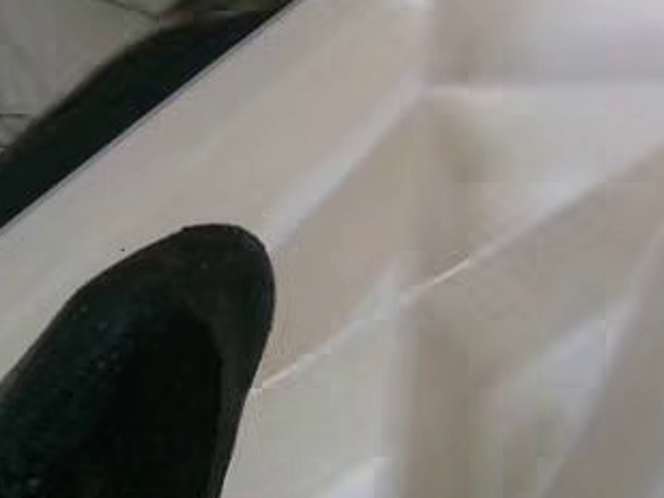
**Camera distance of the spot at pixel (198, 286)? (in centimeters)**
8.5 cm

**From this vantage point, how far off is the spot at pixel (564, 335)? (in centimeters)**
21.0 cm

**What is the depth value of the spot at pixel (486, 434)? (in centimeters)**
20.1 cm

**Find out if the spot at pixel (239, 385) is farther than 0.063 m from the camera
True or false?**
true

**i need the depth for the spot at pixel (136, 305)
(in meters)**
0.078 m

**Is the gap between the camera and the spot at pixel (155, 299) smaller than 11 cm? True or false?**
true

